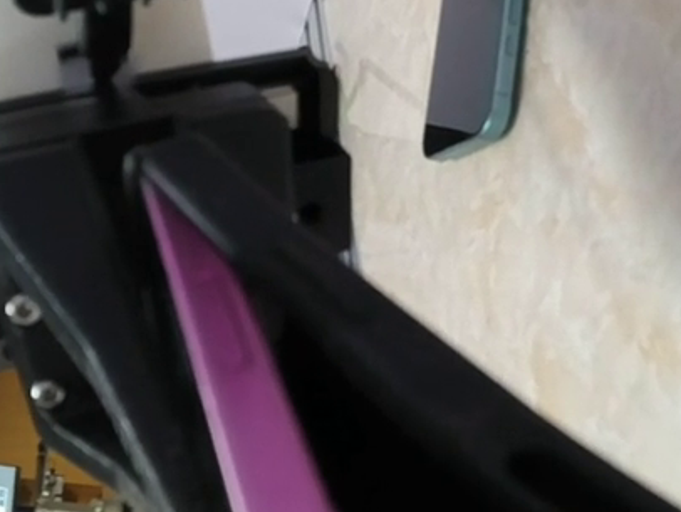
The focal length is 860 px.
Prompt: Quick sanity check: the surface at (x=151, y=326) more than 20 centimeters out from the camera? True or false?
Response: false

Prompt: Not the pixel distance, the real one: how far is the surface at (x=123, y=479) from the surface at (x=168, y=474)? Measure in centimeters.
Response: 3.1 centimeters

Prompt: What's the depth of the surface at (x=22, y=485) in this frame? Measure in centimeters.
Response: 352.3 centimeters

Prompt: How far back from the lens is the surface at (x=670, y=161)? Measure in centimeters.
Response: 20.9 centimeters

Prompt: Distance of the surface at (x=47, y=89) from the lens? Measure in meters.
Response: 0.174 meters

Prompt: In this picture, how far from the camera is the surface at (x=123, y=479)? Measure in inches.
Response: 5.6 inches

